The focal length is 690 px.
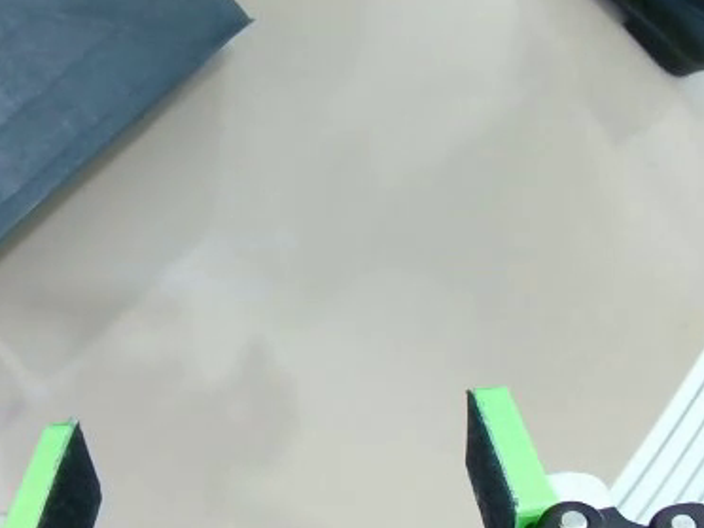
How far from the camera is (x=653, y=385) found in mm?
475

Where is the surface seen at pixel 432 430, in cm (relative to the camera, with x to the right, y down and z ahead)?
(5.2, 10.4, 42.2)

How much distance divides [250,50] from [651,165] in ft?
1.03

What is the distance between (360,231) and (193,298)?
0.11 m

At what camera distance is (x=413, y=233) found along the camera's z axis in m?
0.43

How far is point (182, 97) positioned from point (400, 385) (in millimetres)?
220

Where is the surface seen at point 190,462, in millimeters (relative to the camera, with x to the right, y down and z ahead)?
(-91, 116, 378)

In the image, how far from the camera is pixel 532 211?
0.46m

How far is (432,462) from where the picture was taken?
42.0 cm

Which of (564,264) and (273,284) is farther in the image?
(564,264)

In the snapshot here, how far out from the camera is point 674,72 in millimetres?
506

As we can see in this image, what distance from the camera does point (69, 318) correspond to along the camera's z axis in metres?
0.37

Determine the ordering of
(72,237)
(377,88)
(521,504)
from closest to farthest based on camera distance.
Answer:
(521,504) → (72,237) → (377,88)

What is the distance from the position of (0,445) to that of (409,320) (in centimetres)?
25.6

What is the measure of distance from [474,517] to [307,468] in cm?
11.8

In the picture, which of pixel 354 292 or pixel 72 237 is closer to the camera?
pixel 72 237

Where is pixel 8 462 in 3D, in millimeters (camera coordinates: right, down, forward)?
(-193, 117, 347)

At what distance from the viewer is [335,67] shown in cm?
42.9

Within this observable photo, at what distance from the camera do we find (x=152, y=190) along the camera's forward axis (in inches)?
15.28

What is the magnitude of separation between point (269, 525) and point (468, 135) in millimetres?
278

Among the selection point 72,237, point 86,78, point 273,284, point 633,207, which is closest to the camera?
point 86,78

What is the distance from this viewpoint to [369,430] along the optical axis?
0.41 metres

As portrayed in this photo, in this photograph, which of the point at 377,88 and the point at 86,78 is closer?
the point at 86,78
